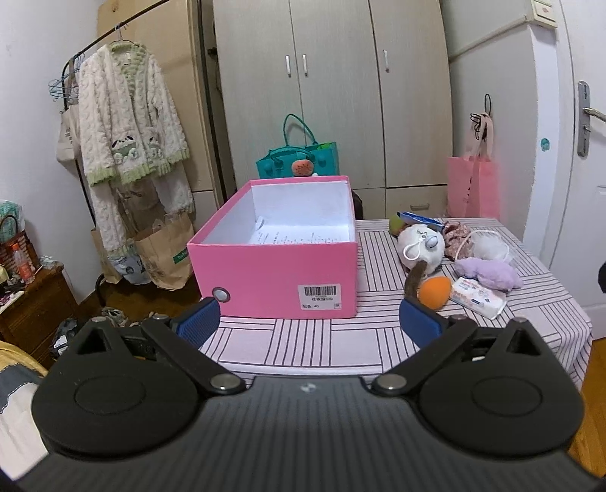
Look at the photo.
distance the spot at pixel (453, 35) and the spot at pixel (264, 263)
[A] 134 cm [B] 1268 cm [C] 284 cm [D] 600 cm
A
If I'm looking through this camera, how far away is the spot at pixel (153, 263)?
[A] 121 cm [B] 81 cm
A
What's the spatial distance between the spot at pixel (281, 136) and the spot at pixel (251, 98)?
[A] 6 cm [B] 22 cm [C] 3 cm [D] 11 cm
B
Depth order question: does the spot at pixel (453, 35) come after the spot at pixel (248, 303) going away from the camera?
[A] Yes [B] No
A
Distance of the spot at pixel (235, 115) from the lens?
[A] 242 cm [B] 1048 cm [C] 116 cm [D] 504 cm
C
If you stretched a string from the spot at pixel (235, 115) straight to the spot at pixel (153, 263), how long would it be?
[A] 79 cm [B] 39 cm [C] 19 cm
A
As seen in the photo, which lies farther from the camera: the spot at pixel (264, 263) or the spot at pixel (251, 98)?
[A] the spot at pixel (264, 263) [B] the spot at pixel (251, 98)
B
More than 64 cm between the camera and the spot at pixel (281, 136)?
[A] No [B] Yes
B
